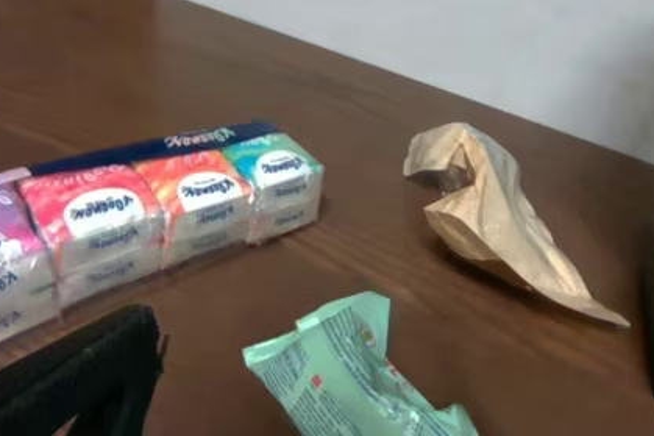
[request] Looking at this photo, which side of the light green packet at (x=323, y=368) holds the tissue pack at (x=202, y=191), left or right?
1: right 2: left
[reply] 2
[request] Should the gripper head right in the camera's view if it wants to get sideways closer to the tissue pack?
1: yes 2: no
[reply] 2
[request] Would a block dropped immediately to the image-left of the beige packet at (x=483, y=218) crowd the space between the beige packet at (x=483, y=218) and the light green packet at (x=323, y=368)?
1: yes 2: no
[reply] 1
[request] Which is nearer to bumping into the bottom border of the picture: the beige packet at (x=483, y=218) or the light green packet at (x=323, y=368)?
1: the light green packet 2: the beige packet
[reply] 1
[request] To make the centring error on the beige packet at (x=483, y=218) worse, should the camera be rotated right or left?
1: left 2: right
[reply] 1
